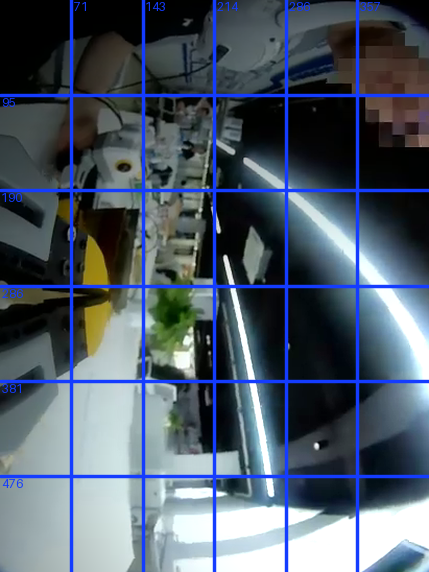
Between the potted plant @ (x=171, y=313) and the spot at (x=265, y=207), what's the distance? Close to 3.78 meters.
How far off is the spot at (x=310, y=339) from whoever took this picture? That's 2.83 meters.
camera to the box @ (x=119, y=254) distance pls Roughly 0.23 meters from the viewpoint.
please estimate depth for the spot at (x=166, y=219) That's 1.48 meters.
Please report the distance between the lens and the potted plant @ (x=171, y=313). About 0.96 meters from the camera.
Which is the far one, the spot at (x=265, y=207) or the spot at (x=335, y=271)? The spot at (x=265, y=207) is further away.
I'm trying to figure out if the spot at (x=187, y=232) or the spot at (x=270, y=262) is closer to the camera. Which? the spot at (x=270, y=262)
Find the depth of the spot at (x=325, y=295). Around 2.63 meters.
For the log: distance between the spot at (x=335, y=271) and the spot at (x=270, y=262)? Looks like 1.57 meters.
